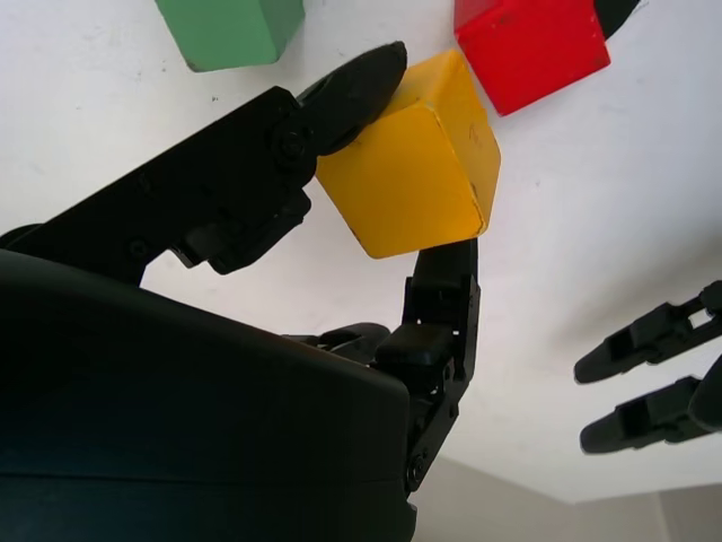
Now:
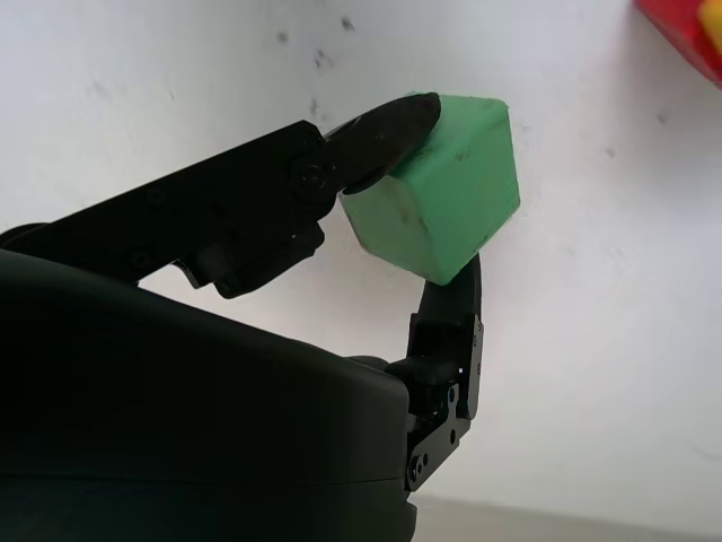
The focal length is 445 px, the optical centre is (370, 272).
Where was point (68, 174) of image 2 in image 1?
out of view
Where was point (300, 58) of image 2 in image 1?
out of view
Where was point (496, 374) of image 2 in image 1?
[317, 293]
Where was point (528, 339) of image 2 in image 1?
[347, 268]
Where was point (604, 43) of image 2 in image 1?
[432, 21]
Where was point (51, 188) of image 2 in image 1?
out of view
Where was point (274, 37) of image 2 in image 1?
out of view
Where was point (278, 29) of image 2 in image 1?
out of view
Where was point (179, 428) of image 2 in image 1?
on the gripper
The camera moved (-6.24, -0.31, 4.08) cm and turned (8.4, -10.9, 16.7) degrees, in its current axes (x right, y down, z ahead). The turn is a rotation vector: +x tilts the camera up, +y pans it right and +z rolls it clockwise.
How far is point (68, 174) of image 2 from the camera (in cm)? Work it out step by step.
Match in image 1: out of view, so can't triangulate
Depth: about 26.4 cm
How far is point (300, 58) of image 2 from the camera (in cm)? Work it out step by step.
Match in image 1: out of view, so can't triangulate
Depth: about 20.8 cm
